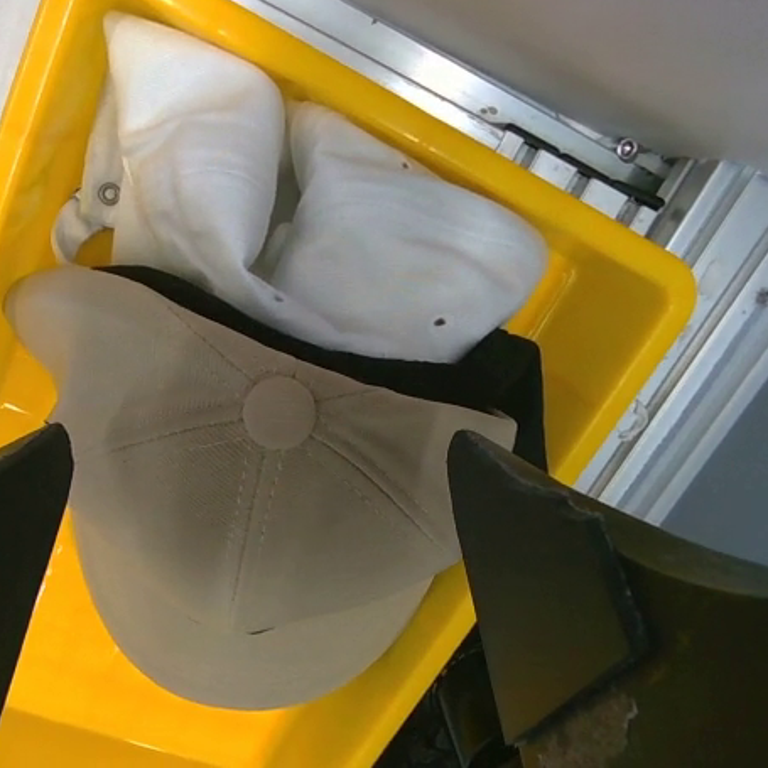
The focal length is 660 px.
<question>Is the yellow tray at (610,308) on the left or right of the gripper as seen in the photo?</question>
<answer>Right!</answer>
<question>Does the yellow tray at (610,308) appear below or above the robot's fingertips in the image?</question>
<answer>The yellow tray at (610,308) appears above the robot's fingertips in the image.</answer>
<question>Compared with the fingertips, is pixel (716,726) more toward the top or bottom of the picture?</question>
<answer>Pixel (716,726) is closer to the bottom edge than the fingertips.</answer>
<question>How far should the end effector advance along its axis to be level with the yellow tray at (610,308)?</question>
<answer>The yellow tray at (610,308): 10.5 centimeters.</answer>
